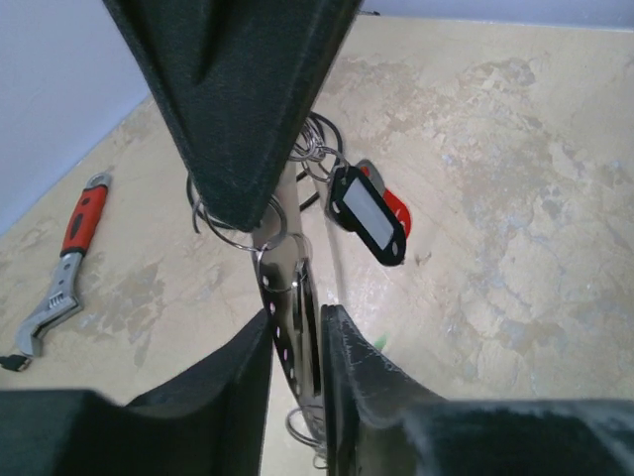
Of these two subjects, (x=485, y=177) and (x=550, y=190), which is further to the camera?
(x=485, y=177)

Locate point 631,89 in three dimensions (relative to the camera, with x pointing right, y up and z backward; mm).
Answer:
(322, 152, -426)

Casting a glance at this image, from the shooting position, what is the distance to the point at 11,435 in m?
0.031

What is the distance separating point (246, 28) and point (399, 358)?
0.295 meters

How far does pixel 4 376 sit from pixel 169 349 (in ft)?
0.612

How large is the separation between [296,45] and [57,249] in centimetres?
54.5

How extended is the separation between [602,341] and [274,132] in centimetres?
31.4

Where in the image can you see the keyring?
[292, 317]

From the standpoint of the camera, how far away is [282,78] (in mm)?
85

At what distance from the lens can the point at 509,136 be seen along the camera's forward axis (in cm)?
43.3

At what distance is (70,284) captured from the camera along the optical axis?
0.468m

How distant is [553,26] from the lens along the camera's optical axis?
20.55 inches

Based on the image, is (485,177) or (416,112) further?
(416,112)

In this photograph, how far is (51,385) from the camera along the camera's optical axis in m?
0.408

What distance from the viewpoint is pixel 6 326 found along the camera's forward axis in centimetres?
47.2

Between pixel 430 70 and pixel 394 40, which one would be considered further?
pixel 394 40

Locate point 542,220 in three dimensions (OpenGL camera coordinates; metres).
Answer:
(0.198, 0.015, -0.367)

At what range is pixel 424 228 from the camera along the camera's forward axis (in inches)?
15.60
